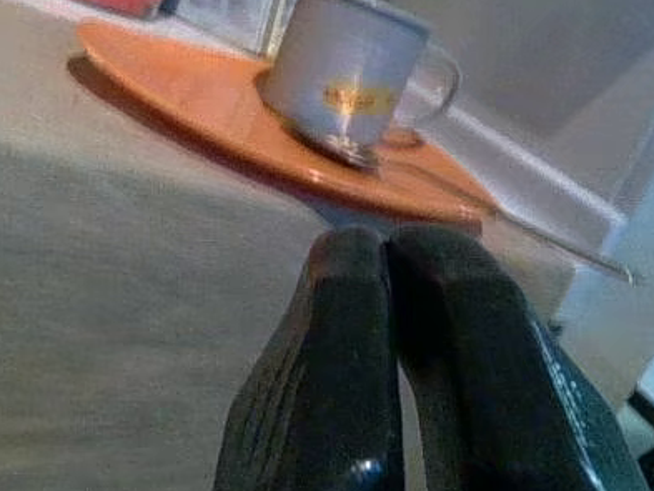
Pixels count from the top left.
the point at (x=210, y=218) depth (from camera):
10.0 inches.
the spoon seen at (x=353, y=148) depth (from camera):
13.5 inches.
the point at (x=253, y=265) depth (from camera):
10.7 inches.
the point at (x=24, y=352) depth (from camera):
10.1 inches.
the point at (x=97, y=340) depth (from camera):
10.4 inches.
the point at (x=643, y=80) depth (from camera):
14.0 inches.
